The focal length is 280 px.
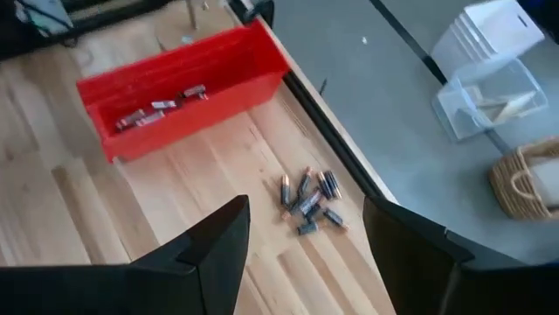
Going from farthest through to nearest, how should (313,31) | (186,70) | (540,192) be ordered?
(313,31) > (540,192) > (186,70)

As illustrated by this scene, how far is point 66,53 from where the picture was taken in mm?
497

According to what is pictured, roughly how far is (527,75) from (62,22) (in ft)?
6.691

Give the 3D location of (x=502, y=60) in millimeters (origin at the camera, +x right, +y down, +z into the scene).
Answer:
(1223, -561, 1594)

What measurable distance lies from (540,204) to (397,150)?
2.174ft

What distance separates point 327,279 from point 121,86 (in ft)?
1.380

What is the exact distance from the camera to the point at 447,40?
1.682m

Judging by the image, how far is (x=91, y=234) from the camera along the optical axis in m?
0.406

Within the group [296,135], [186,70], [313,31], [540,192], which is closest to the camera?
[186,70]

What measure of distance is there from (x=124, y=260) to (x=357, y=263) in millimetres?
347

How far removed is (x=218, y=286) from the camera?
7.0 centimetres

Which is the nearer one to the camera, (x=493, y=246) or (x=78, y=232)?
(x=78, y=232)

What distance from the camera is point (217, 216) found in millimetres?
83

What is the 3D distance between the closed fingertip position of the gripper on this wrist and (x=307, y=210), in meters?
0.351

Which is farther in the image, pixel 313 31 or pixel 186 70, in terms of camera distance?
pixel 313 31

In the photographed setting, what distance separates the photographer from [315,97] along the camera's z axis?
20.84 inches

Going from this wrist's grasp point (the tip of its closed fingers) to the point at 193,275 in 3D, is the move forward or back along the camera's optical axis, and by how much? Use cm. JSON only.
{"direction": "back", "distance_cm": 5.4}

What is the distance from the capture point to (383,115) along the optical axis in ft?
5.280

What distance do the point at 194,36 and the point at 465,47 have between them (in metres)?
1.654

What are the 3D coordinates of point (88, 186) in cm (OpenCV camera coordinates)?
(-30.2, 4.1, 42.8)

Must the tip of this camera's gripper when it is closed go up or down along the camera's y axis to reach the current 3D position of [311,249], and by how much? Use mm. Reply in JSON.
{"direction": "down", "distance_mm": 122}

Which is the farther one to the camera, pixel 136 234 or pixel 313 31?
pixel 313 31

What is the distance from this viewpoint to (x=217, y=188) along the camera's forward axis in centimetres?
45.6

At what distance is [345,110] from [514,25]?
3.617 ft

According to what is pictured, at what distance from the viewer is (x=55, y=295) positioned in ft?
0.114

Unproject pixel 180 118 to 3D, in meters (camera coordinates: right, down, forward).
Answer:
(-0.152, -0.059, 0.404)

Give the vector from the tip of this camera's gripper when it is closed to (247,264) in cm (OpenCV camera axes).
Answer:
(-6.9, 13.8, 31.4)
